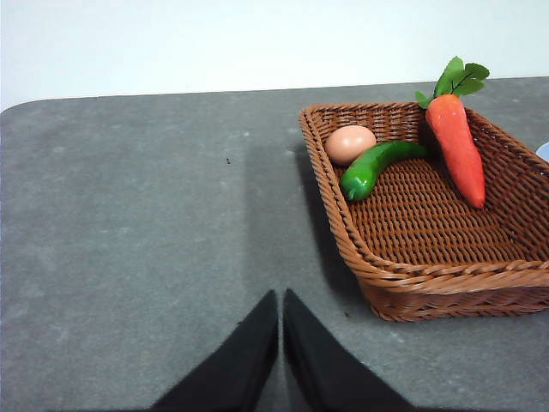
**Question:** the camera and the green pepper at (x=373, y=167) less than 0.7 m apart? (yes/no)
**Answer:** Yes.

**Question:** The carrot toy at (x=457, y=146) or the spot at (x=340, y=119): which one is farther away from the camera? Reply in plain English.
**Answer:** Between the carrot toy at (x=457, y=146) and the spot at (x=340, y=119), the one lying at greater depth is the spot at (x=340, y=119).

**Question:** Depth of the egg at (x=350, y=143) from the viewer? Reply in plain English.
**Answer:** From the lens, the egg at (x=350, y=143) is about 0.413 m away.

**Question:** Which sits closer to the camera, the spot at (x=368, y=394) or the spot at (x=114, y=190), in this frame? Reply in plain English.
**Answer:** Between the spot at (x=368, y=394) and the spot at (x=114, y=190), the one more in the foreground is the spot at (x=368, y=394).

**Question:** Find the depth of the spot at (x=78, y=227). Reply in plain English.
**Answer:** The depth of the spot at (x=78, y=227) is 0.358 m.

